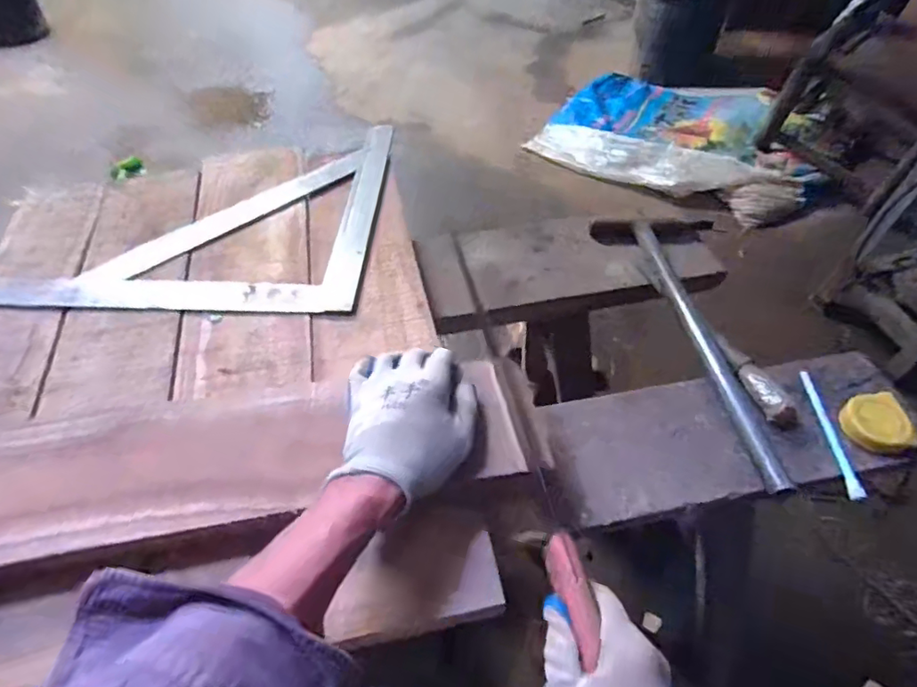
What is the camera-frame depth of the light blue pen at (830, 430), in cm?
54.0
